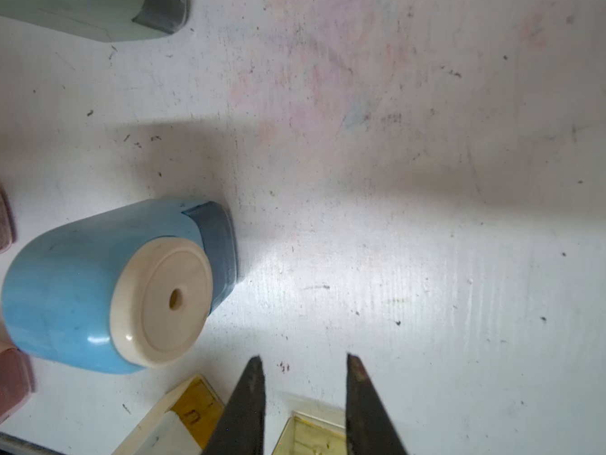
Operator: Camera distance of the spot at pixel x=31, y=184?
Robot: Roughly 0.213 metres.
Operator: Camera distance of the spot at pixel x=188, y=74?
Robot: Roughly 0.159 metres.
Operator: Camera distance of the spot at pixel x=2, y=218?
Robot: Roughly 0.228 metres.
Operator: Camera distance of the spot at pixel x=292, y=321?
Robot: Roughly 0.182 metres.
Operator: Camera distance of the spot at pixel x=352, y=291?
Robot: Roughly 0.167 metres.
